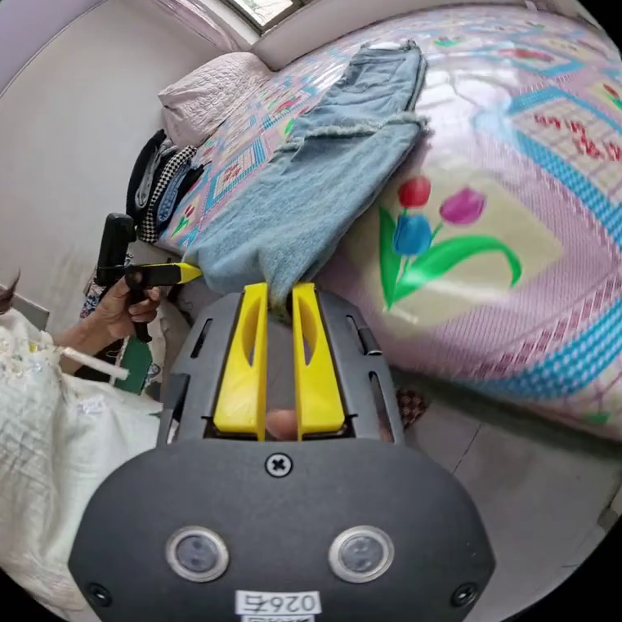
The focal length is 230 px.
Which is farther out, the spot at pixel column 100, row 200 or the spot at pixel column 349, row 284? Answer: spot at pixel column 100, row 200
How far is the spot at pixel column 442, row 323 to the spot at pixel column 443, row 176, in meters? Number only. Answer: 0.155
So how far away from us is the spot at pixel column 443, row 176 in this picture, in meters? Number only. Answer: 0.198
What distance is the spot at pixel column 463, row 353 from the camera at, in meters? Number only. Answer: 0.157
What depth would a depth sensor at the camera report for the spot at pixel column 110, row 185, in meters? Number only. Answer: 1.199
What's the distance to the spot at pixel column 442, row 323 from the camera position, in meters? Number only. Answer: 0.166
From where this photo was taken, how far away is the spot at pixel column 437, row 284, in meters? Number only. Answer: 0.176
